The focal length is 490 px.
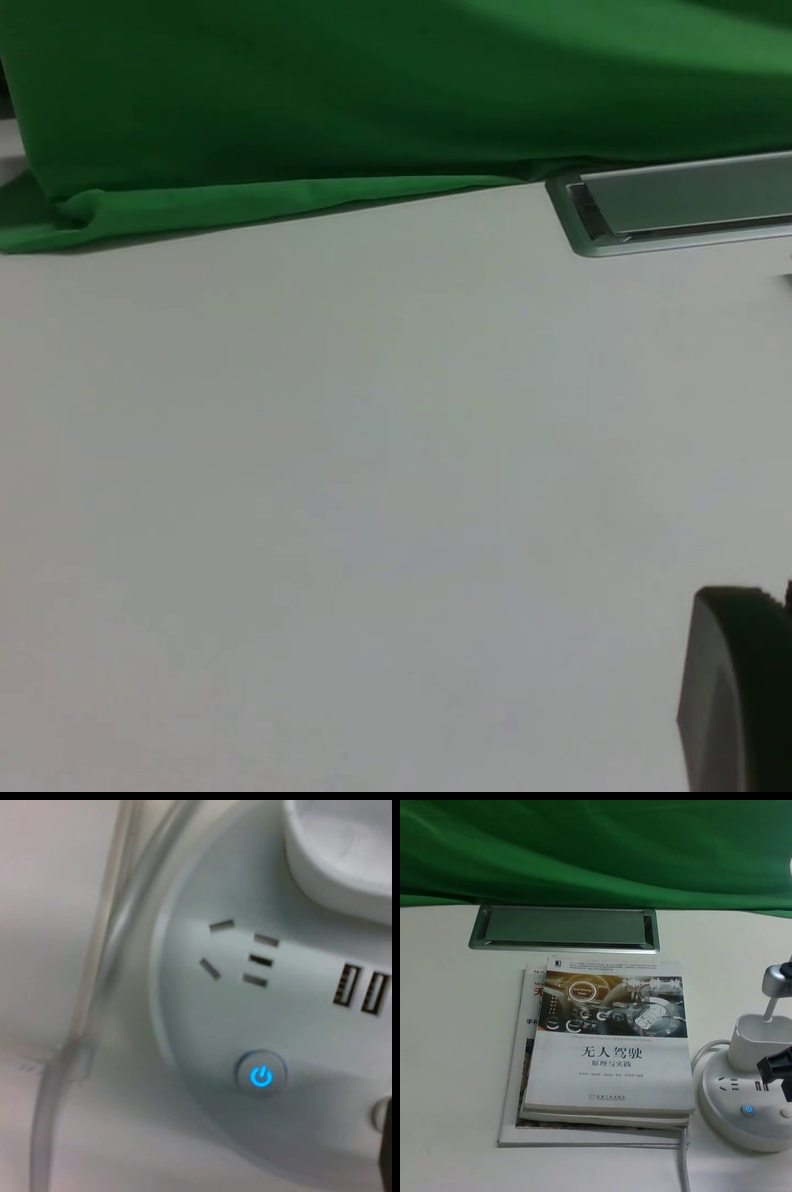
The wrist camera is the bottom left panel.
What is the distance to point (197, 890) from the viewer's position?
0.159 m

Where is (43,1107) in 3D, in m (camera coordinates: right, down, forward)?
(-0.060, 0.044, 0.200)

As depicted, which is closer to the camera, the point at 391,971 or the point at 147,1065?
the point at 391,971

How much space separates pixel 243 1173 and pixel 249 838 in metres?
0.126

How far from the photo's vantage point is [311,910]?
154mm

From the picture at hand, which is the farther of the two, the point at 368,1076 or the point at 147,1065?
the point at 147,1065

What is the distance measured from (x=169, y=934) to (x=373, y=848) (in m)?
0.069

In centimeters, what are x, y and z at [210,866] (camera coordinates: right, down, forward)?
(0.5, -4.1, 15.8)

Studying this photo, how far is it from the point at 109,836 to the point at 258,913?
52mm

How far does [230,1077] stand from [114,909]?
71 mm

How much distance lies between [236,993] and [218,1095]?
35 mm

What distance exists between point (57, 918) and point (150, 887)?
0.110ft

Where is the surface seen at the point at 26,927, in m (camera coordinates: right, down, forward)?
(-0.056, -0.023, 0.167)

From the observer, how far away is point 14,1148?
205mm

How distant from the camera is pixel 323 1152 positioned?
162mm

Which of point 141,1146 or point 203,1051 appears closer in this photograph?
point 203,1051

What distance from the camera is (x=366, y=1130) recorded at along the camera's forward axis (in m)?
0.158

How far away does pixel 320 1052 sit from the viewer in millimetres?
158

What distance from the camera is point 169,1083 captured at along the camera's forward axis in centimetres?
19.4

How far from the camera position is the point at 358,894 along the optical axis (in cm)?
10.8

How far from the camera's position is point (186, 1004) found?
163 millimetres
